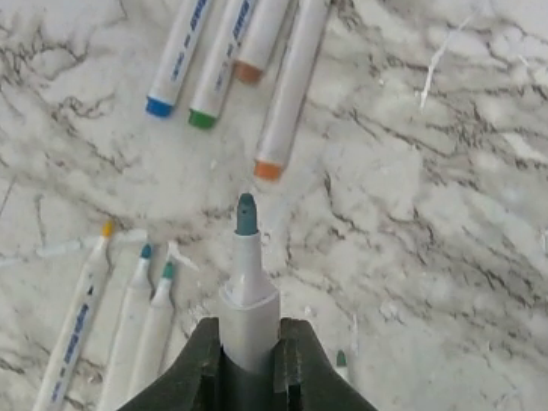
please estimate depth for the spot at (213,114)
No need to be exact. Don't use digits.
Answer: twenty-six centimetres
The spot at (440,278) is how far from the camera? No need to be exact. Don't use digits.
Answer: twenty-four centimetres
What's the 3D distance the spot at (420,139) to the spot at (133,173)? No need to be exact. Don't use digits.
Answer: thirteen centimetres
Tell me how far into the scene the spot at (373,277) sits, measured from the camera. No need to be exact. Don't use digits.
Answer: twenty-five centimetres
